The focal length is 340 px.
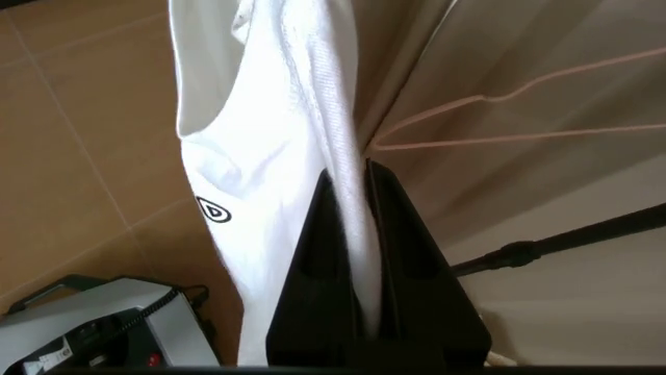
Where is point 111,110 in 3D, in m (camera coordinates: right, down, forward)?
(-0.842, -0.302, 1.276)

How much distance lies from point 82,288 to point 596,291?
1187 millimetres

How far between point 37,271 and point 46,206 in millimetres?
213

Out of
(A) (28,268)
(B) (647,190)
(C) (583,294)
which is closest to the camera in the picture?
(B) (647,190)

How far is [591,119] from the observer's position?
50.8 cm

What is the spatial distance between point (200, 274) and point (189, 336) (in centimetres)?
32.0

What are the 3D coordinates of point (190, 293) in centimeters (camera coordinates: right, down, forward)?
(-38.5, 28.6, 91.9)

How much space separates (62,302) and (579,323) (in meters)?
1.21

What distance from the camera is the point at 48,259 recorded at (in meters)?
1.05

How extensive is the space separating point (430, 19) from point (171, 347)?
947 mm

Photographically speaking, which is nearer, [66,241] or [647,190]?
[647,190]

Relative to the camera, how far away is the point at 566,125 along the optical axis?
1.790 ft

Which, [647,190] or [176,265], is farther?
[176,265]

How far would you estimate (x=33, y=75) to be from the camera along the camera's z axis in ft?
4.10

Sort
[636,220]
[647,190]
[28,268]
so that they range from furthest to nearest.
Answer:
[28,268] → [647,190] → [636,220]

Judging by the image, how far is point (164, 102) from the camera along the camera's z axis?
4.366 feet

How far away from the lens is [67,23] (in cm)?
136.7

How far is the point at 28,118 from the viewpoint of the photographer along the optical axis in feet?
3.90

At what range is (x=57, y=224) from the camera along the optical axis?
1095mm

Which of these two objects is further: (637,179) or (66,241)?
(66,241)

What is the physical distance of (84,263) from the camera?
3.531 ft

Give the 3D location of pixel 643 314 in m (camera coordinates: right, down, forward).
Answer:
(0.560, 0.223, 0.591)

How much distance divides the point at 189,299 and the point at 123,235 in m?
0.42
